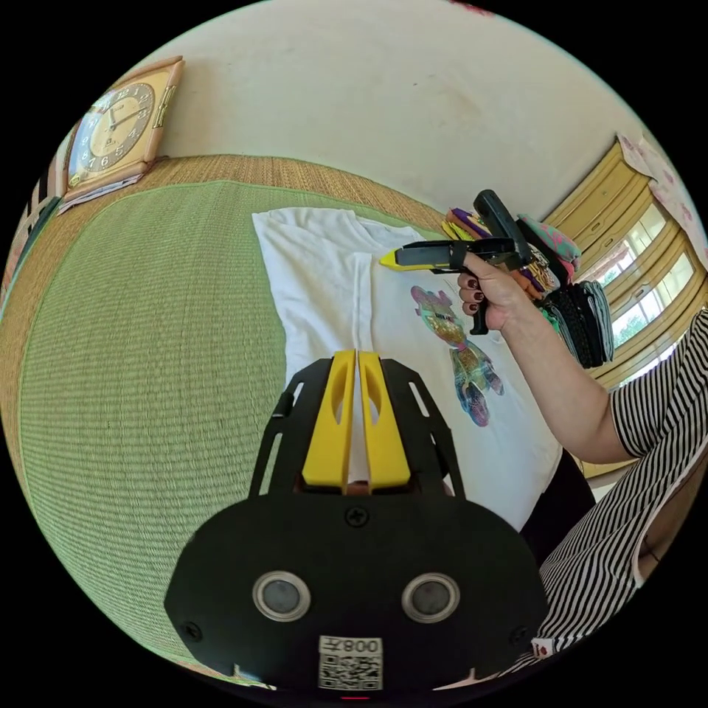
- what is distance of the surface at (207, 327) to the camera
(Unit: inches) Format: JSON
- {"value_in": 7.0}
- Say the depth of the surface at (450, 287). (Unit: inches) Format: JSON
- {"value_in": 16.7}
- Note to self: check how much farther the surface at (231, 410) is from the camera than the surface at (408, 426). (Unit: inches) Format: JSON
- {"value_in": 3.3}
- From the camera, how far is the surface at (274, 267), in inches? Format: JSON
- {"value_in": 9.5}
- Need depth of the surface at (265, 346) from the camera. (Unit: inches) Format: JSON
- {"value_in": 7.8}
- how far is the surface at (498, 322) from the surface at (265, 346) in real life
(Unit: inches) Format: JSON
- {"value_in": 10.4}
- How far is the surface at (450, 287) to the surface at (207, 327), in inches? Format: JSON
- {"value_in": 18.0}
